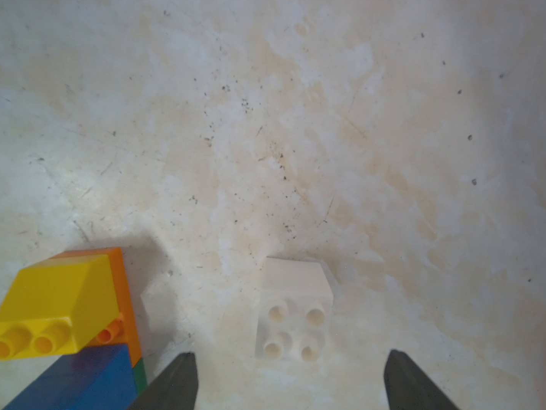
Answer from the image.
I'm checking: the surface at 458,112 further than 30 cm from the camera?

Nope

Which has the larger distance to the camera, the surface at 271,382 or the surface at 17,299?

The surface at 271,382

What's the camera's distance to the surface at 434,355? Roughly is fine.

16 cm

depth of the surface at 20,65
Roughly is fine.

13 cm

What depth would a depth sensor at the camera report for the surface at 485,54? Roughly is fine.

13 cm

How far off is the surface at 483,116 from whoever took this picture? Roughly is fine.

13 cm

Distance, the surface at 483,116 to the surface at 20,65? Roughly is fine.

24 cm

